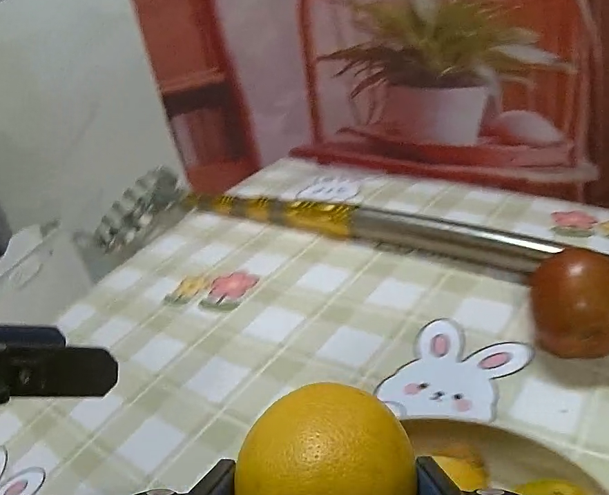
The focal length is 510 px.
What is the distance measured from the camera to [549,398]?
25.1 centimetres

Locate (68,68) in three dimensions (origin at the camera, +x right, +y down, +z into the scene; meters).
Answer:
(-0.623, -0.506, 1.232)

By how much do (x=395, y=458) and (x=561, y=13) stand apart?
589mm

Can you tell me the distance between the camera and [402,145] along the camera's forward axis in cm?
72.7

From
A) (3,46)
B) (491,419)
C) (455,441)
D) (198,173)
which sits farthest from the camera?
(3,46)

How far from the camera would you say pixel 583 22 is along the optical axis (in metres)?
0.502

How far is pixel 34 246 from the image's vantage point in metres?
1.168

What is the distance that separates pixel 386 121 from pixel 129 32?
2.715 ft

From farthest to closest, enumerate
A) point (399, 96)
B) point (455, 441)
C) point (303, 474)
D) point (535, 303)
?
point (399, 96) → point (535, 303) → point (455, 441) → point (303, 474)

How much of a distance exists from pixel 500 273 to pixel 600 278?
113 millimetres

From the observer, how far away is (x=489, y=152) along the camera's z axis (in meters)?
0.658

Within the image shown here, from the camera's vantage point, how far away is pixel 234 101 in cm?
83.8

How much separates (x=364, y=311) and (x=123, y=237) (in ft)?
1.297

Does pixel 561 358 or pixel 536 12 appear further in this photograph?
pixel 536 12

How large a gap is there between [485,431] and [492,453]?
0.034 feet

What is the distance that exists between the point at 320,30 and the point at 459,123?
0.770 feet

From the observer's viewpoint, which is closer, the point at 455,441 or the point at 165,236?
the point at 455,441

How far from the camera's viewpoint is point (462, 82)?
63.0cm

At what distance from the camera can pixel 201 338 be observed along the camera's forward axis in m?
0.368

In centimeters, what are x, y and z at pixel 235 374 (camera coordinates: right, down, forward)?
(-4.5, 8.1, 32.5)

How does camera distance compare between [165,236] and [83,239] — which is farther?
[83,239]

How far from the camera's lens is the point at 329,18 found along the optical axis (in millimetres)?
679

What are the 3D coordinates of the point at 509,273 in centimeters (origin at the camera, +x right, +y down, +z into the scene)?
(14.8, 1.5, 35.7)
